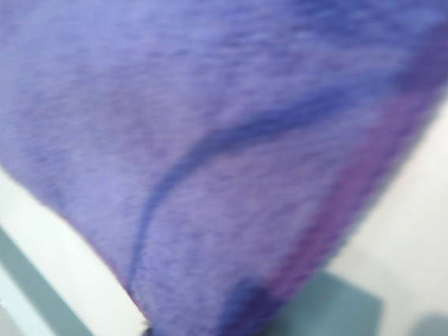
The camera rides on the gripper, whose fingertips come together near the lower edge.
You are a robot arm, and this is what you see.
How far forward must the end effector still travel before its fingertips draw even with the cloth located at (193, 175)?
0.5 centimeters
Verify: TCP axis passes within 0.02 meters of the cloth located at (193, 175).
no
